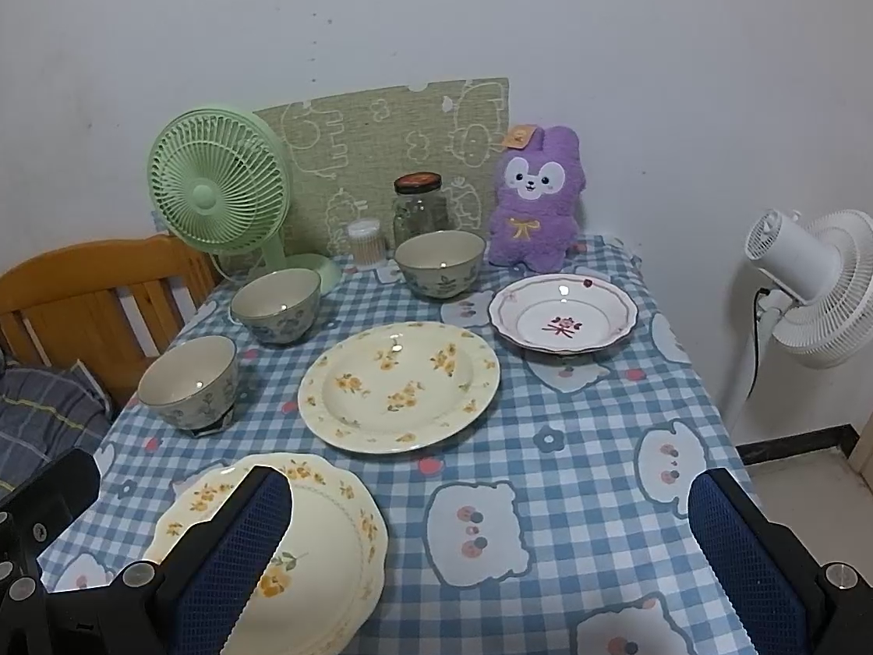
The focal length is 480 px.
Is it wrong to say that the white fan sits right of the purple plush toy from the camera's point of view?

no

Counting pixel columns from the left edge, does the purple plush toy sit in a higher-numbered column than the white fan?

no

